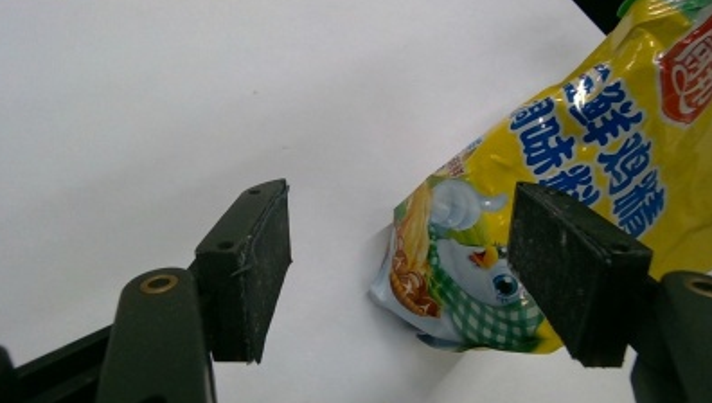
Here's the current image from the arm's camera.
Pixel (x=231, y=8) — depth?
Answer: 293 mm
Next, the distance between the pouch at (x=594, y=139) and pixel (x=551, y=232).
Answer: 98 mm
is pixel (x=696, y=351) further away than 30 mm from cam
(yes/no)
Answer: yes
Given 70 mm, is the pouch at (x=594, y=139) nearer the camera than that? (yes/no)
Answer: no
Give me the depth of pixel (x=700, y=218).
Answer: 157 mm
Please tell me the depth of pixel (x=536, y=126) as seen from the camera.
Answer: 172 mm
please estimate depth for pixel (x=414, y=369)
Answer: 224 mm
